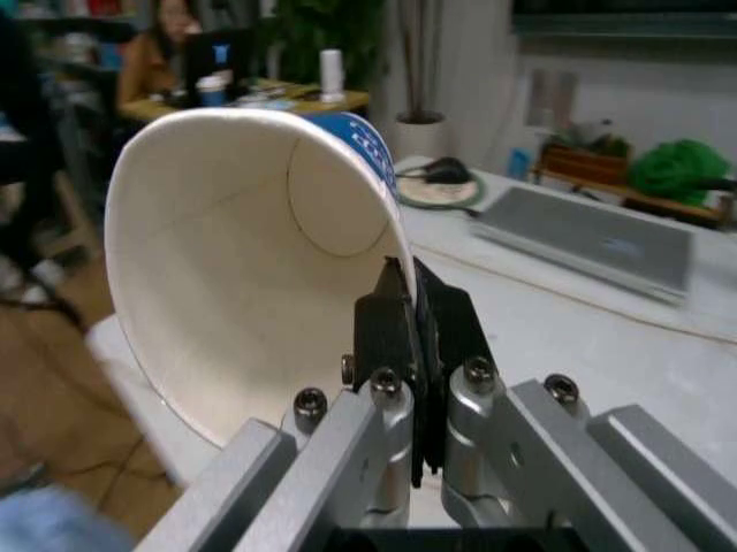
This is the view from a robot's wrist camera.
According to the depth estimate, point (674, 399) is 38.6 centimeters from the camera.
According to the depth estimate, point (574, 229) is 62.2 centimeters from the camera.
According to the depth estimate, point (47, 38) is 244.8 centimeters from the camera.
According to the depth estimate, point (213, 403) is 17.1 centimeters from the camera.
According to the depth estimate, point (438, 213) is 73.4 centimeters from the camera.
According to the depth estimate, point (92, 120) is 258.2 centimeters from the camera.
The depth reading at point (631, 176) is 180.0 centimeters.
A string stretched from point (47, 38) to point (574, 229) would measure 326.8 centimeters.
